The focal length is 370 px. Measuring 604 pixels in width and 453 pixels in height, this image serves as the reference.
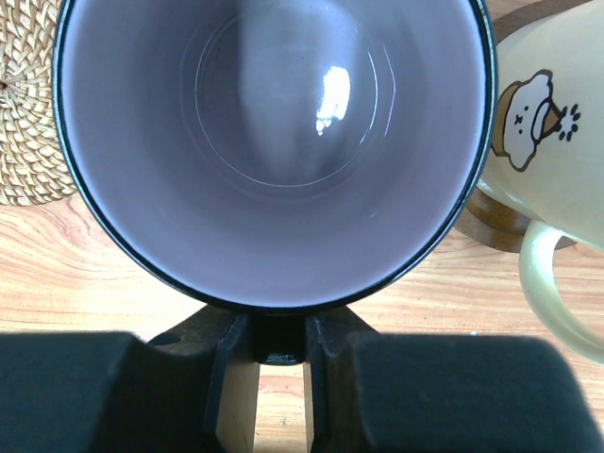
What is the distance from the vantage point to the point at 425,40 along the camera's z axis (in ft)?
0.319

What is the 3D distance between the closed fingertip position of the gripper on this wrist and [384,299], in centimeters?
7.1

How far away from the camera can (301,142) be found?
151mm

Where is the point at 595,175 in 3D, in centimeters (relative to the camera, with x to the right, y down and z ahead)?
(7.0, -1.2, 8.6)

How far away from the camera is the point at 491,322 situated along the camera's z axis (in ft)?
0.647

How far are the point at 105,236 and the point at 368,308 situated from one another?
0.461 ft

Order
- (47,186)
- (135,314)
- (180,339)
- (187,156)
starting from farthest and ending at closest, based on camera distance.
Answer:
(135,314)
(47,186)
(187,156)
(180,339)

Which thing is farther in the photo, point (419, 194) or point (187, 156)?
point (187, 156)

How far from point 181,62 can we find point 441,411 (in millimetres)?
126

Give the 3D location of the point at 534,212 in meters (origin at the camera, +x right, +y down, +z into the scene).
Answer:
(0.083, -0.004, 0.128)

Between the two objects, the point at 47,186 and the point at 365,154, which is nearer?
the point at 365,154

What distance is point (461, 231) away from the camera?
174 mm

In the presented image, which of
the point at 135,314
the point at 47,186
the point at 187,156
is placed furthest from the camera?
the point at 135,314

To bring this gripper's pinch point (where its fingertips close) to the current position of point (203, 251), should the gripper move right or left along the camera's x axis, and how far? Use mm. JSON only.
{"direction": "left", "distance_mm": 20}

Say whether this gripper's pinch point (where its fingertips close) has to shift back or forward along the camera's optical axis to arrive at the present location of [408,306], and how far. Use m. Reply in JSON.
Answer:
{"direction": "forward", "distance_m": 0.045}

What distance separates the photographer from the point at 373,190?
118mm

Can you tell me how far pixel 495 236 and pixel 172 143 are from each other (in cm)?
14.8

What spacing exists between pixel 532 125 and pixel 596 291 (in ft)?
0.456

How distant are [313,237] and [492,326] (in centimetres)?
14.0

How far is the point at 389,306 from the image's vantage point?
0.194 meters

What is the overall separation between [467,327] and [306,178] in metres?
0.125

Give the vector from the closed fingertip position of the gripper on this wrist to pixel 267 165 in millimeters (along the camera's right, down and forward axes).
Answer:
(-7, -44, 3)

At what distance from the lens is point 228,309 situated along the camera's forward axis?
9.0 centimetres

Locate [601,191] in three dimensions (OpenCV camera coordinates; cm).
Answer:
(7.1, -0.8, 8.5)

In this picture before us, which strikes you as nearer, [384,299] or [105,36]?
[105,36]

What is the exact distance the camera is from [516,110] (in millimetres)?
115

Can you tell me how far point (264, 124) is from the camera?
14.9cm
